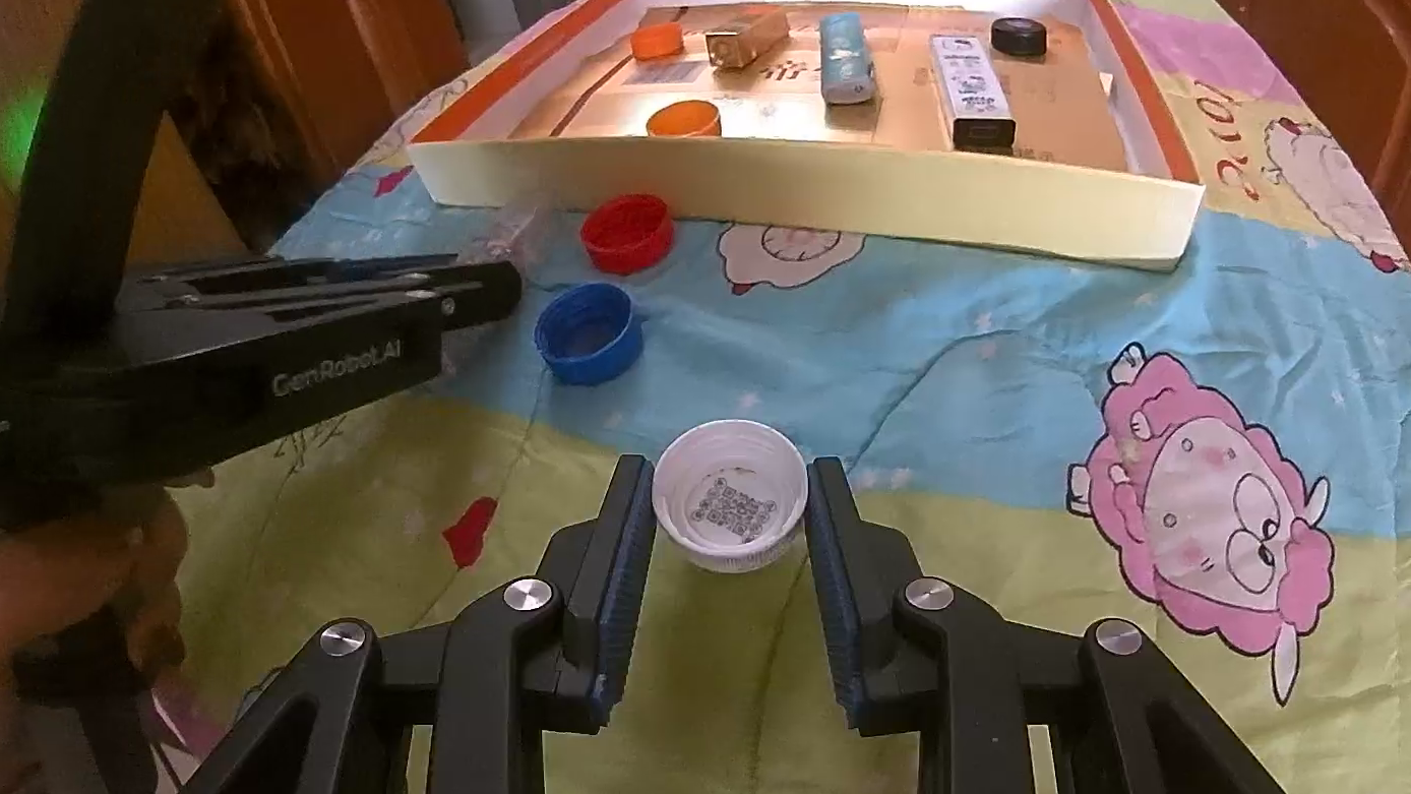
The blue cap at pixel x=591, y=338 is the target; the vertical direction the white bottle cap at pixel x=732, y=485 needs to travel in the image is up.
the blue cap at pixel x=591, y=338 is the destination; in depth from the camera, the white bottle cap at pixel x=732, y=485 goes farther
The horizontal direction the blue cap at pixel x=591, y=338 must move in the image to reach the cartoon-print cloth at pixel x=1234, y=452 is right.
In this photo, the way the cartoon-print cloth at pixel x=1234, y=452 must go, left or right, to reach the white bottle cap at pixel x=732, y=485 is left.
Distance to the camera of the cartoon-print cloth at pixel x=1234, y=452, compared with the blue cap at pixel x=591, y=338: closer.
